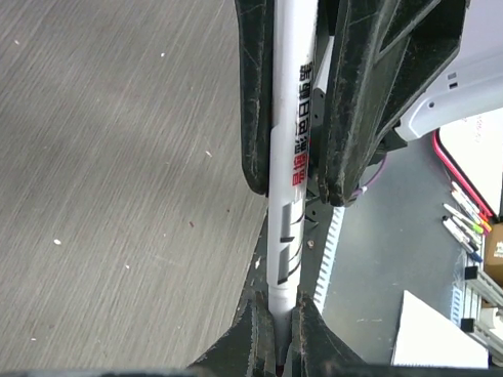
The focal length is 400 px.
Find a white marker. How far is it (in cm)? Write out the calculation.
Location: (292, 155)
Edge pixels: (269, 183), (306, 185)
Span in pixels = sqrt((306 - 269)^2 + (185 - 183)^2) = 37 px
Real span ≈ 1.0 cm
Distance from the camera = focal length * real span / span in pixels = 400 * 1.0 / 37 = 10.8 cm
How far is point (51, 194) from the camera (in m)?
0.339
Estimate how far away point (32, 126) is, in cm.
33.7
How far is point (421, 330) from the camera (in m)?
0.699
